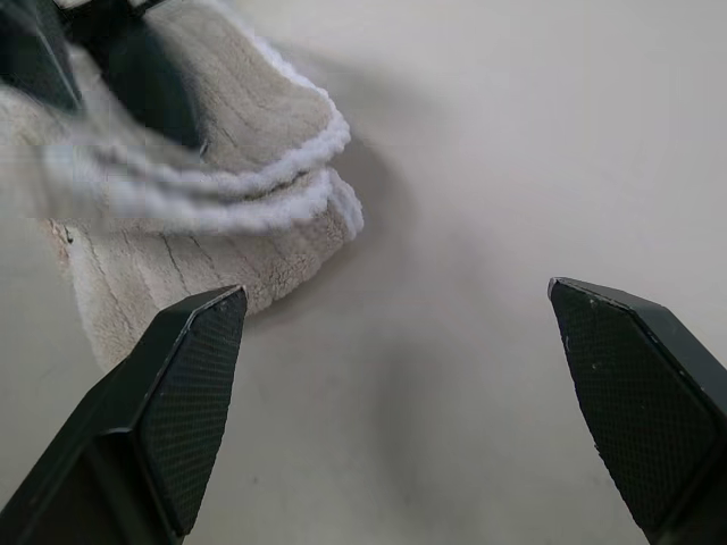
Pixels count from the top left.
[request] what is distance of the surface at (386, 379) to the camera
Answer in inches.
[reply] Around 6.3in
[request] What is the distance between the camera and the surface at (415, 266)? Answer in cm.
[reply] Around 18.6cm
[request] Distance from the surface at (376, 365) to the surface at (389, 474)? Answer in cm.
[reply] Around 3.7cm
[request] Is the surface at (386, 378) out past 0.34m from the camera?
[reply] No
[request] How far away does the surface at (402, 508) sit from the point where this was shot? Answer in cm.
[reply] Around 13.7cm
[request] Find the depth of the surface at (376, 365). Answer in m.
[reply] Around 0.162m
